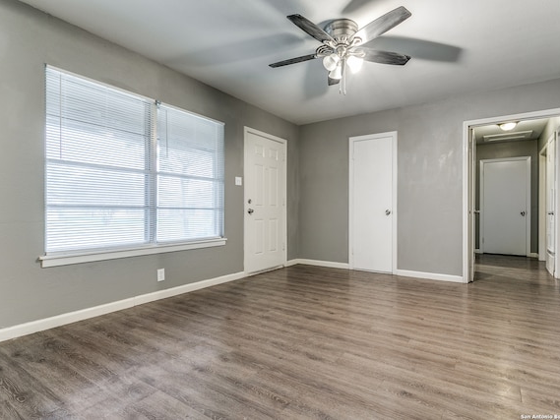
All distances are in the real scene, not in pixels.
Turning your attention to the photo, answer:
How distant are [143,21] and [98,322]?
256cm

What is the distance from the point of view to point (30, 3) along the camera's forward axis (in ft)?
7.98

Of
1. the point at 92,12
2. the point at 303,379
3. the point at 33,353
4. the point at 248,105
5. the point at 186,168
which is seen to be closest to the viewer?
the point at 303,379

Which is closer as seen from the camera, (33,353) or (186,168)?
(33,353)

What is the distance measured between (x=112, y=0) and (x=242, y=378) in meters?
2.79

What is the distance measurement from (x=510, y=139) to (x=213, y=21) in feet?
21.5

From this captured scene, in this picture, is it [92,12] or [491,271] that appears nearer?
[92,12]

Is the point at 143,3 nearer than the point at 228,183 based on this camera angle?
Yes

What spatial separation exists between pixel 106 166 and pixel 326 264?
3670 millimetres

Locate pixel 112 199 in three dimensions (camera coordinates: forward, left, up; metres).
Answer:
(2.96, 1.57, 0.10)

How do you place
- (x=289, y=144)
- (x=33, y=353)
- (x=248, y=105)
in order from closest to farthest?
(x=33, y=353), (x=248, y=105), (x=289, y=144)

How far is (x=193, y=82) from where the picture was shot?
3723mm

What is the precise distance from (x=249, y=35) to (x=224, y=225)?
230cm

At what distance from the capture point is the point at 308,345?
2201mm

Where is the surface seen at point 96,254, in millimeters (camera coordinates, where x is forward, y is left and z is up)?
(2813, 1629, -395)

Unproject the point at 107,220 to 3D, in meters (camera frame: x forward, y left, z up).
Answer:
(2.94, 1.60, -0.10)

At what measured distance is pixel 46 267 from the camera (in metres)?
2.54

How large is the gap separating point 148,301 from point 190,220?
995mm

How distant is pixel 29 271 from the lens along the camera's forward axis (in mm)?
2452

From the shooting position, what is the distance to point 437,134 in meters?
4.26

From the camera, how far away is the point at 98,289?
2857 mm

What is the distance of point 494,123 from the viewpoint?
3.89 m

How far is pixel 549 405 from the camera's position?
1.47 metres
